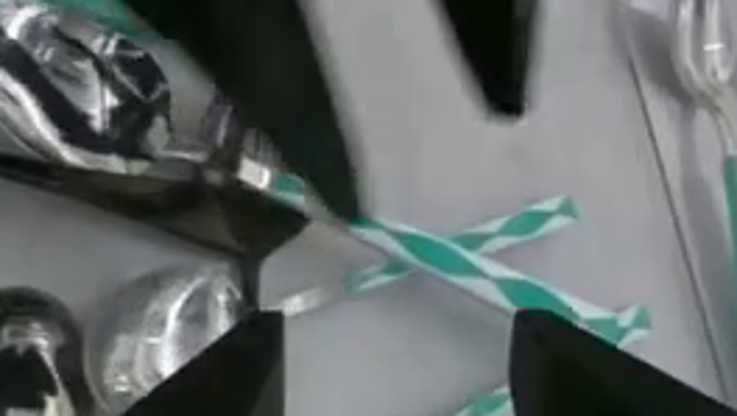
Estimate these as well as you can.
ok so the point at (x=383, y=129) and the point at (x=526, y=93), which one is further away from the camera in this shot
the point at (x=383, y=129)

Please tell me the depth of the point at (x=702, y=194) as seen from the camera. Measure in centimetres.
about 35.9cm

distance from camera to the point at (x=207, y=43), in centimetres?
about 17.0cm

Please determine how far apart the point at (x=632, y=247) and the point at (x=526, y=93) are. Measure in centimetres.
about 13.8cm

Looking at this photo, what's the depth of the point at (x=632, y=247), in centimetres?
about 32.9cm

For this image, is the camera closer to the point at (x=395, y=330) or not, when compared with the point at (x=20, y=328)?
no

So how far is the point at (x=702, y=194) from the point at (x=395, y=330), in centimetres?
about 16.0cm

